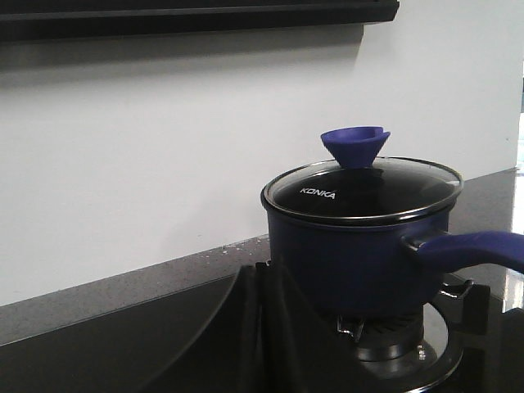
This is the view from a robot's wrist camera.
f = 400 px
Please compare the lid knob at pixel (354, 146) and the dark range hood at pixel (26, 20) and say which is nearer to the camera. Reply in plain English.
The lid knob sits closer.
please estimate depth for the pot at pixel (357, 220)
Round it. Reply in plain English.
11 inches.
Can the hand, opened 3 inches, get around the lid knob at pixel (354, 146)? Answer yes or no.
Yes.
